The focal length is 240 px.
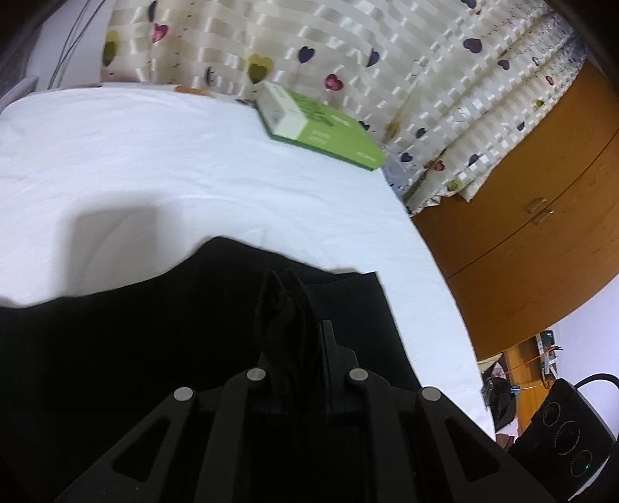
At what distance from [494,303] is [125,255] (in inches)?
41.77

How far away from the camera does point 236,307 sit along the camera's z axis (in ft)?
0.476

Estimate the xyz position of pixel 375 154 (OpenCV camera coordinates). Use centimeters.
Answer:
(13.1, -21.0, 39.6)

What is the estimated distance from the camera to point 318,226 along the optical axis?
0.248 meters

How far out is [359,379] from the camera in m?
0.071

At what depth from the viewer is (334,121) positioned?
1.148ft

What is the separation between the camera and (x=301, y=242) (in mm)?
221

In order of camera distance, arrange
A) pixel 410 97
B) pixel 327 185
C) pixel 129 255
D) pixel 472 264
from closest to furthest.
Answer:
pixel 129 255, pixel 327 185, pixel 410 97, pixel 472 264

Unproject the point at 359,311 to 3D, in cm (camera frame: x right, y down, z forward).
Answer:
(4.9, 4.0, 20.7)

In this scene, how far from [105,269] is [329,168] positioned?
1.042 ft

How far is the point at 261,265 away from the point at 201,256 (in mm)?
44

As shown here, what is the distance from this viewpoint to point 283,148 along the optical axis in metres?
0.299

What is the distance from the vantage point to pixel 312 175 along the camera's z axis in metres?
0.298

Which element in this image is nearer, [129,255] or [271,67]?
[129,255]

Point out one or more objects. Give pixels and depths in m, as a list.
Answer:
- pants (154, 329): 0.109 m
- white bed (174, 163): 0.183 m

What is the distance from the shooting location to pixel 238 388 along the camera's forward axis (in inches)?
2.66

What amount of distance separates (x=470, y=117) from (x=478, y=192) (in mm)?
330

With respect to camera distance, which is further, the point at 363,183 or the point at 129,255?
the point at 363,183
